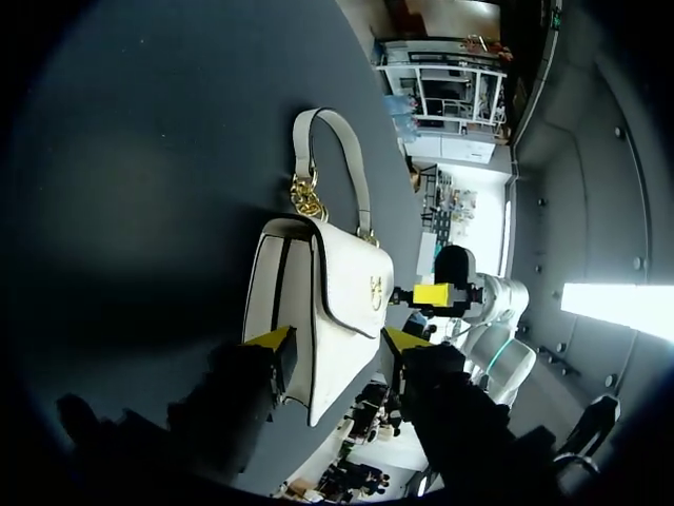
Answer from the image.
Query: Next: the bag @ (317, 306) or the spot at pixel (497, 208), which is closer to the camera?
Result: the bag @ (317, 306)
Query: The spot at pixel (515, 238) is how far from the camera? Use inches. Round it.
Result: 158in
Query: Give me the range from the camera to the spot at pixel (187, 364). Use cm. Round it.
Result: 10cm
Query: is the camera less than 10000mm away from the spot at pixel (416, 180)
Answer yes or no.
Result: yes
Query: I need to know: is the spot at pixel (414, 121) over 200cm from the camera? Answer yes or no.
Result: yes
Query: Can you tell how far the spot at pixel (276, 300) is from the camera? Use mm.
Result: 130mm
